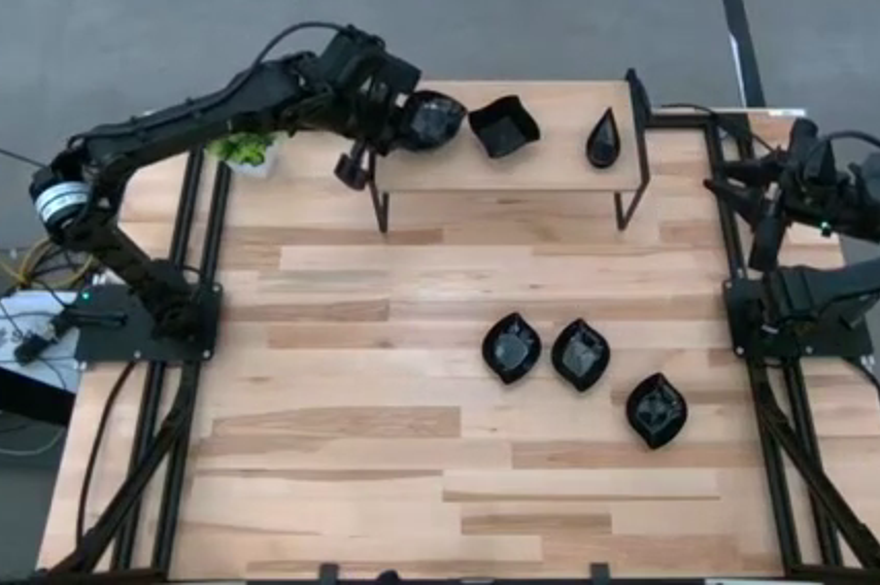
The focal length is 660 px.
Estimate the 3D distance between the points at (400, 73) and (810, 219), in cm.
52.0
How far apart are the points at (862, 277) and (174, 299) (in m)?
0.938
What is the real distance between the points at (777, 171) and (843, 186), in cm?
7.1
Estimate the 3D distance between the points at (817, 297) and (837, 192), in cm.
24.4
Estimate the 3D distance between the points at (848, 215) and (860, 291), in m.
0.256
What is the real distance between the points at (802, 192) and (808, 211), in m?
0.057
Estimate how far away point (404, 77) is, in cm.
86.2
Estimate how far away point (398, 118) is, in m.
0.899
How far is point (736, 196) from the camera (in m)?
0.739
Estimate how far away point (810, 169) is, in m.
0.657
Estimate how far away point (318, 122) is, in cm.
80.9
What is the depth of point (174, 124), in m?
0.695
